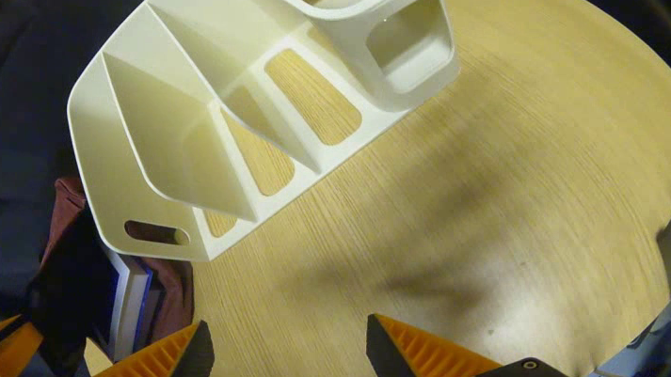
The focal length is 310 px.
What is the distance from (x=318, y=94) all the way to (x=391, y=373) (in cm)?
28.9

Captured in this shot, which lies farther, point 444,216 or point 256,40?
point 256,40

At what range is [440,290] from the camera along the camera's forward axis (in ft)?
0.696

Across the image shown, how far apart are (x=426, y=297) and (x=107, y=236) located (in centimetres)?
28.3

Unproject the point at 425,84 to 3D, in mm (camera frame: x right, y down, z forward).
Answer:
(78, -97, 230)

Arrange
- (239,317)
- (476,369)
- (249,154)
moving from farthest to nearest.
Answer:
(249,154) → (239,317) → (476,369)

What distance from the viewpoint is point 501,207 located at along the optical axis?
0.684ft

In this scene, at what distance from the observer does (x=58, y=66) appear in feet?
0.979

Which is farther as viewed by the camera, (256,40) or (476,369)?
(256,40)

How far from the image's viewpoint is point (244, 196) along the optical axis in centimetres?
30.4

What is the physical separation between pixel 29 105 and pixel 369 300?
2.060 ft

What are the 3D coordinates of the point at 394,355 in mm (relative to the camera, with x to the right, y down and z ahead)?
(28, 76, 105)

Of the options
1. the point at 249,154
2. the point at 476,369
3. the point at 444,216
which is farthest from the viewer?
the point at 249,154

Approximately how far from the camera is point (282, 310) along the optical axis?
0.260 metres

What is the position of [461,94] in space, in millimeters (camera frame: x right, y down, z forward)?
(116, -94, 242)

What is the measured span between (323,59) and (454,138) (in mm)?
177

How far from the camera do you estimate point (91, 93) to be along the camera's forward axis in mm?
251

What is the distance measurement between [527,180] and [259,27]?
33.7 cm

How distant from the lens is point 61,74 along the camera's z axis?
1.034ft

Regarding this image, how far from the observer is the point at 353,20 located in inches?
5.69

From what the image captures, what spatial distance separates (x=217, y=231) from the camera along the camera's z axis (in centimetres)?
31.8

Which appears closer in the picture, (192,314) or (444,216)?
(444,216)

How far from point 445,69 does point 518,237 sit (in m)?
0.160
